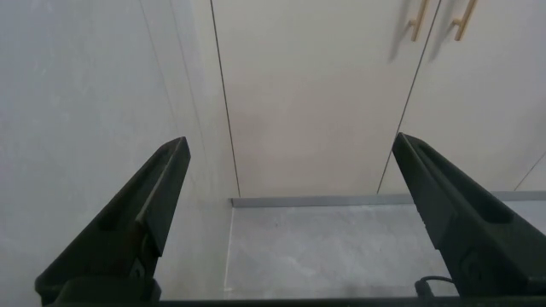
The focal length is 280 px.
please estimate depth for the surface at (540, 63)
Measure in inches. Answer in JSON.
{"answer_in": 21.6}
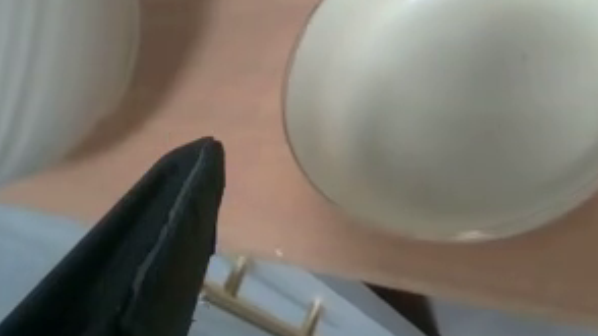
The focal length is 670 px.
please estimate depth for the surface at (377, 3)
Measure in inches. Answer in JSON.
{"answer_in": 12.1}
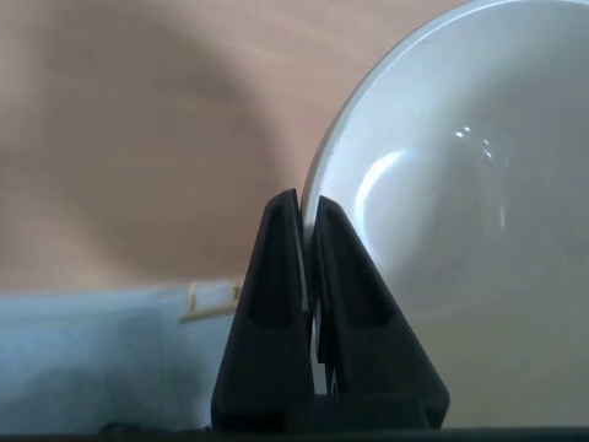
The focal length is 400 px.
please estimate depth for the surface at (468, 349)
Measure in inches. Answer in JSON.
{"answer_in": 6.2}
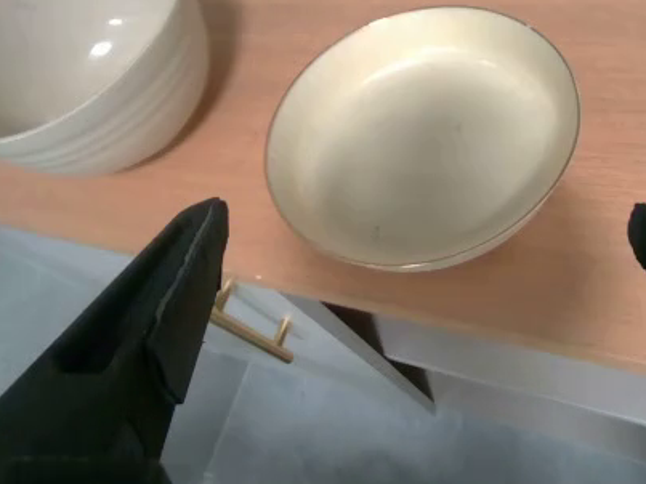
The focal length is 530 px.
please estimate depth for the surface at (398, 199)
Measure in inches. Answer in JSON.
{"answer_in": 10.6}
